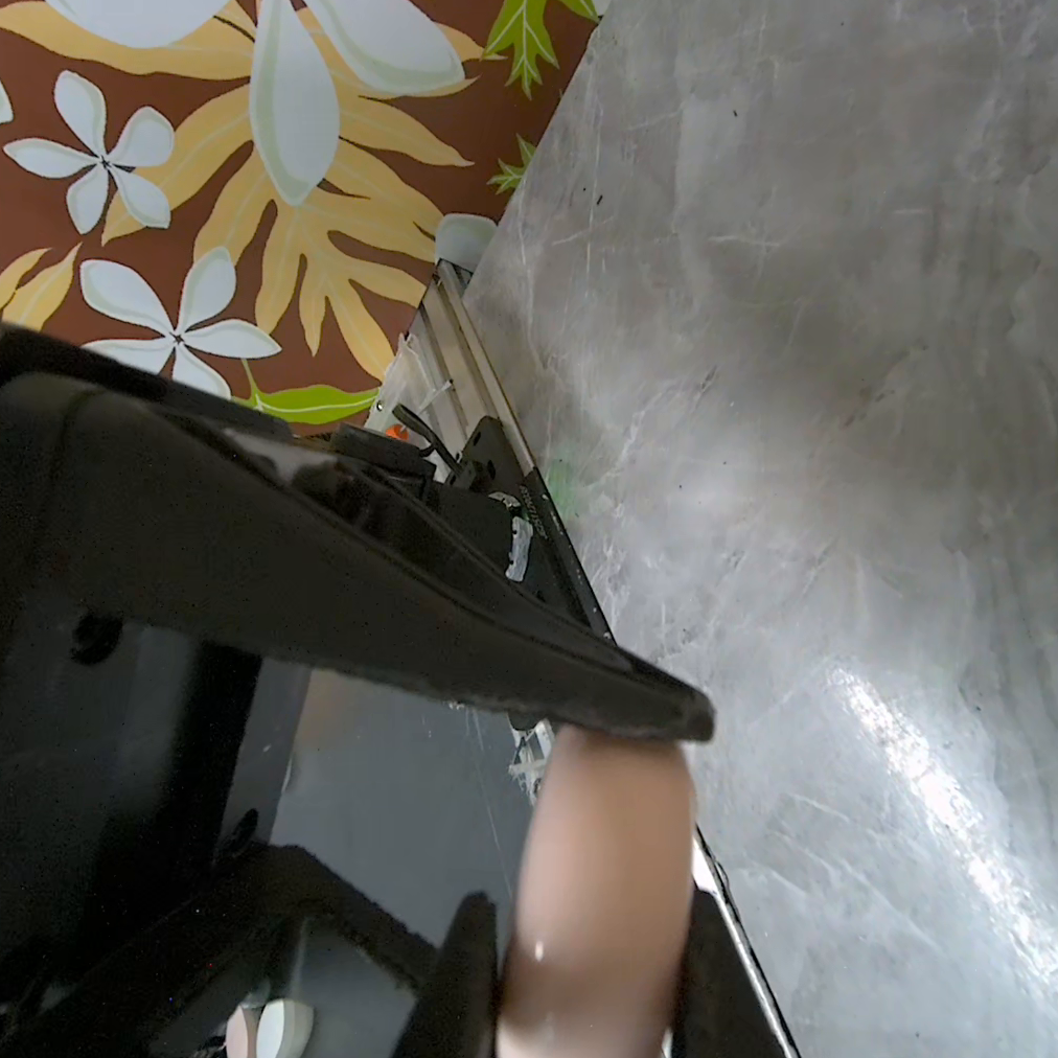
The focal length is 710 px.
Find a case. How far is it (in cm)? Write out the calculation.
Location: (599, 922)
Opposite edges: (512, 923), (684, 950)
Span in the image = sqrt((684 - 512)^2 + (950 - 923)^2) = 174 px
Real span ≈ 2.0 cm
Distance = focal length * real span / span in the image = 710 * 2.0 / 174 = 8.2 cm
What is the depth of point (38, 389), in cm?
7.7
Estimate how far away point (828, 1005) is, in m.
0.23
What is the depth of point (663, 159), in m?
0.40
